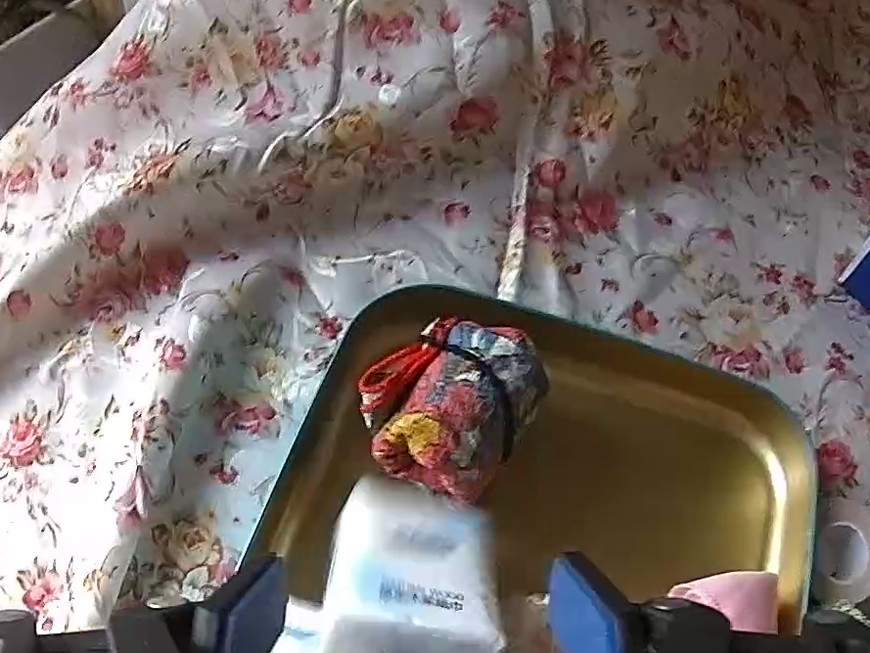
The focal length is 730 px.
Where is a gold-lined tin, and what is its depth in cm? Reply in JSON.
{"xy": [711, 446], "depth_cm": 30.0}
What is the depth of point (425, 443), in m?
0.245
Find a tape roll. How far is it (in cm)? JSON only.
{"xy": [853, 549], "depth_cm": 26.9}
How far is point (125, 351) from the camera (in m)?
0.307
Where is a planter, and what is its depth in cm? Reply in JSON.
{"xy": [26, 45], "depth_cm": 44.3}
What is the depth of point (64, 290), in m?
0.307
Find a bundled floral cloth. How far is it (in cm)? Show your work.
Pixel: (457, 407)
Endpoints: (398, 479), (489, 325)
Apparent size = sqrt((489 - 398)^2 + (479 - 325)^2) = 179 px
Physical size ≈ 6.4 cm
Distance = focal length * physical size / apparent size = 730 * 6.4 / 179 = 26.1 cm
